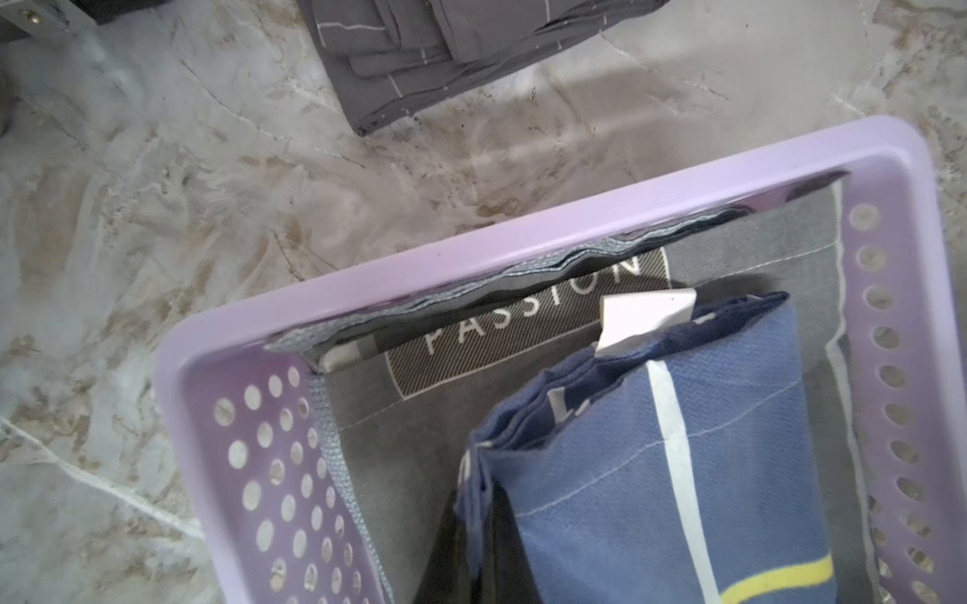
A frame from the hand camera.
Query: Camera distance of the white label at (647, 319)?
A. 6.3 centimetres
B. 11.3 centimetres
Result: B.
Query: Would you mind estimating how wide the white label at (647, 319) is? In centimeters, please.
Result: 1.4 centimetres
